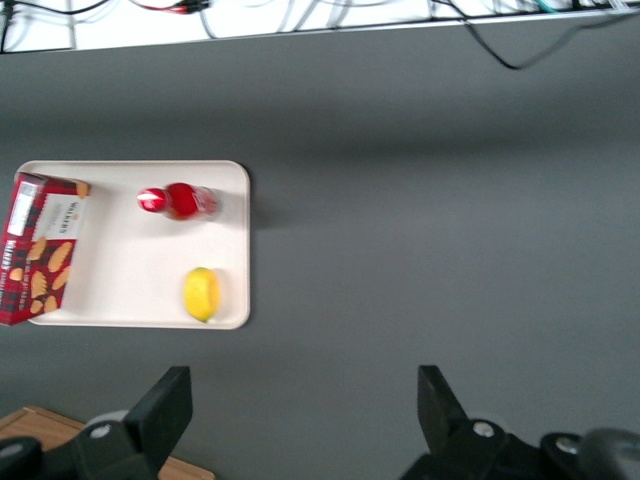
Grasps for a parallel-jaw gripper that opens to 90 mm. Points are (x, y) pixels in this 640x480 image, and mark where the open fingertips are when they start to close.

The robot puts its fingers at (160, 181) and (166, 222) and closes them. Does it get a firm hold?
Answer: Yes

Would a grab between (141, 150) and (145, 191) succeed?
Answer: No

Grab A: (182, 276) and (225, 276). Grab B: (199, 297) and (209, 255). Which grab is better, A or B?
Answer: A

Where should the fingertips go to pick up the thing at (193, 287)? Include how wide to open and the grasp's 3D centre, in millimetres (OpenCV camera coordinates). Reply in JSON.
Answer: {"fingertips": [[181, 297], [227, 300]], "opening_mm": 72, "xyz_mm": [-189, 92, 604]}

